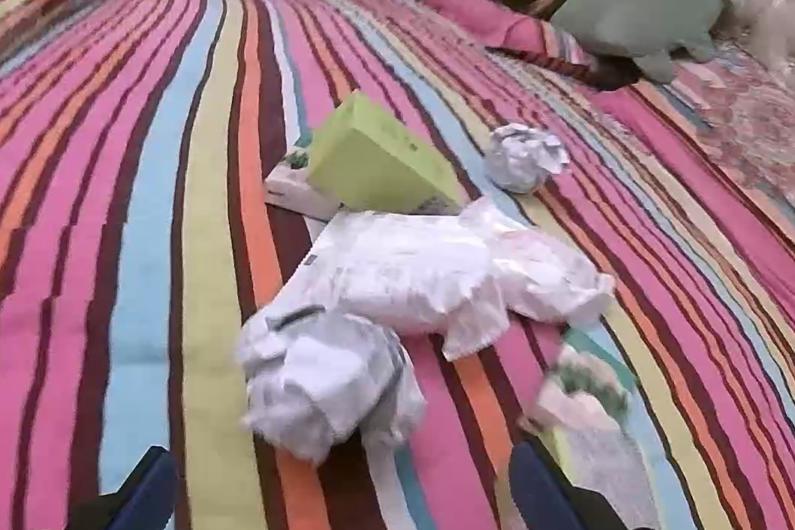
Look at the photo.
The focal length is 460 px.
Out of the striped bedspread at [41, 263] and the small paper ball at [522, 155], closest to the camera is the striped bedspread.
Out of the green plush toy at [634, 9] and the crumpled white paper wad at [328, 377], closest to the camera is the crumpled white paper wad.
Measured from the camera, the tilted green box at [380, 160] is 24 centimeters away.
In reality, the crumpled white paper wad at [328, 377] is 6 centimeters wide.
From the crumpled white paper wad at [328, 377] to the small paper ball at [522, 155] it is 29 centimeters.
